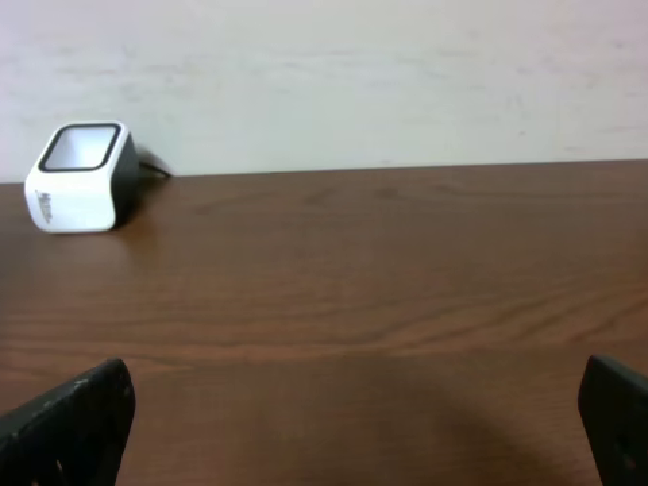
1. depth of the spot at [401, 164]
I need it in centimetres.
59.2 cm
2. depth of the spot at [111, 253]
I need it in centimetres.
44.6 cm
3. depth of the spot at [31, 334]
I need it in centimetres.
35.3 cm
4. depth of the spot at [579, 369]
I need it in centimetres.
28.9 cm
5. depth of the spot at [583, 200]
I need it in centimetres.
49.3 cm
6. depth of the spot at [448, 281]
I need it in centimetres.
37.9 cm
